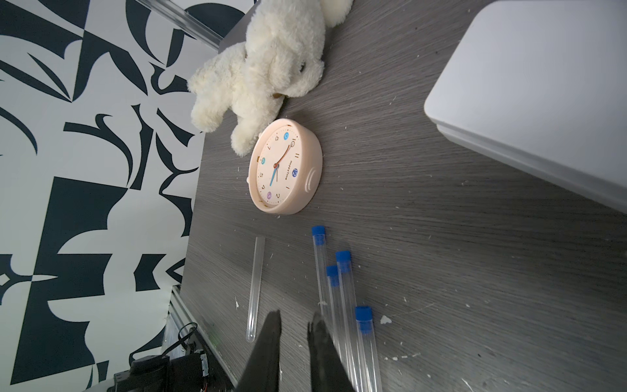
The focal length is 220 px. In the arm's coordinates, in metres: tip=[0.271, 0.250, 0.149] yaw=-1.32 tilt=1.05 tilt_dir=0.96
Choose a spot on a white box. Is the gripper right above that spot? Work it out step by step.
White box: pixel (543, 101)
Where the gripper would land: (426, 293)
Gap right in the picture: about 0.086 m
Gap up in the picture: about 0.095 m
Picture right, in the arm's axes = (cos(yaw), sin(yaw)) = (cos(-1.32), sin(-1.32)) = (0.248, -0.969)
Picture up, in the arm's axes = (-sin(yaw), cos(yaw)) = (0.969, 0.248)
Move = gap right * picture right + gap up * picture up = 0.086 * (0.248, -0.969) + 0.095 * (0.969, 0.248) = (0.113, -0.060) m
Goal = tip + move = (0.271, 0.250) + (0.113, -0.060) = (0.384, 0.190) m
Distance to move = sqrt(0.113^2 + (-0.060)^2) = 0.128 m
Lined up (within 0.02 m)? 0.128 >= 0.02, so no
